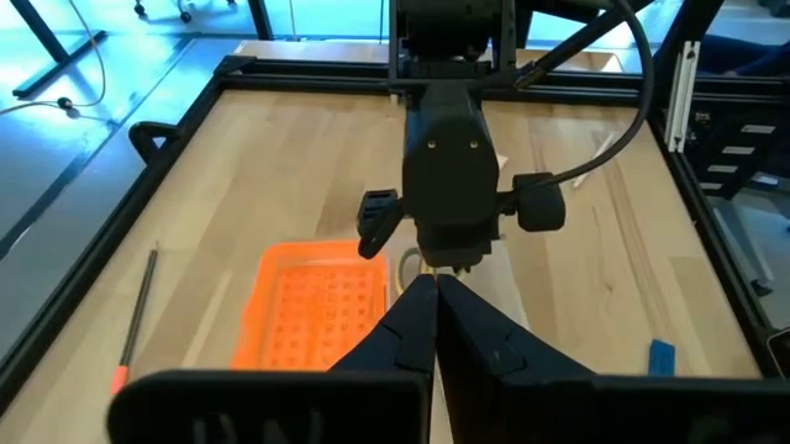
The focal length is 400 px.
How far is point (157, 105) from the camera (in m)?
2.257
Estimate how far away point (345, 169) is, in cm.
57.0
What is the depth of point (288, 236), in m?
0.496
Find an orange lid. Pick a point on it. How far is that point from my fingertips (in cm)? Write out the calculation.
Where the fingertips would meet: at (436, 296), depth ≈ 11.0 cm
Orange lid: at (314, 302), depth ≈ 42.3 cm
Forward = object depth - fingertip depth = 42.3 - 11.0 = 31.3 cm
Right of the fingertips ≈ -10.0 cm
Down from the fingertips ≈ 6.2 cm
Straight-line distance = √(forward² + right² + down²) = √(31.3² + (-10.0)² + 6.2²) = 33.4 cm
